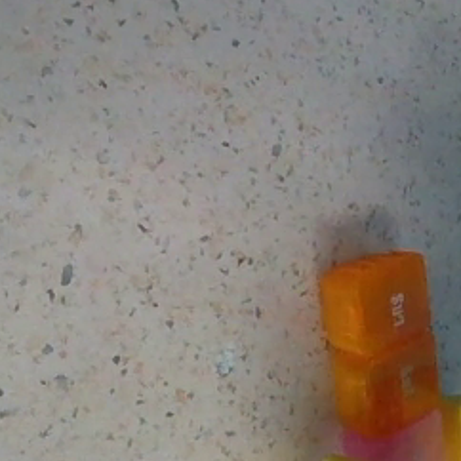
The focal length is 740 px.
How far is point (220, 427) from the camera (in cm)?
23.3
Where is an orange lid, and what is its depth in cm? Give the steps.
Position in the image: (376, 298)
Edges: (367, 258), (385, 350)
Apparent size = sqrt((385 - 367)^2 + (350 - 258)^2) = 94 px
True size: about 3.2 cm
Distance = focal length * true size / apparent size = 740 * 3.2 / 94 = 25.2 cm
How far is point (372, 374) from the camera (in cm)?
25.0
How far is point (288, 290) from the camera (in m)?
0.255
